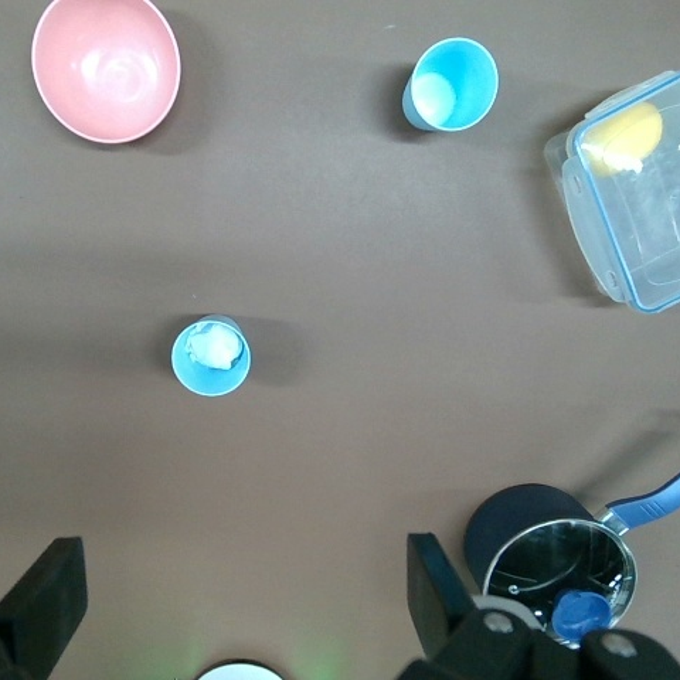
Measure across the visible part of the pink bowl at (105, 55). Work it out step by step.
True span ≈ 13.2 cm
Opposite edges: (33, 71), (179, 71)
Apparent span = 179 - 33 = 146 px
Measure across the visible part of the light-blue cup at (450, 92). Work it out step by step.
True span ≈ 8.2 cm
Opposite edges: (450, 38), (450, 131)
Apparent span = 131 - 38 = 93 px
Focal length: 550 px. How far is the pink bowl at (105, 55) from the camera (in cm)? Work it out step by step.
Distance = focal length · true span / apparent span = 550 · 13.2 / 146 = 49.7 cm
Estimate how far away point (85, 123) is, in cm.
52.4
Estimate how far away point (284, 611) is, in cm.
70.0
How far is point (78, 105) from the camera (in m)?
0.528
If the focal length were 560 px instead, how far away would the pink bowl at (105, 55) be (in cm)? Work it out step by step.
Distance = focal length · true span / apparent span = 560 · 13.2 / 146 = 50.6 cm
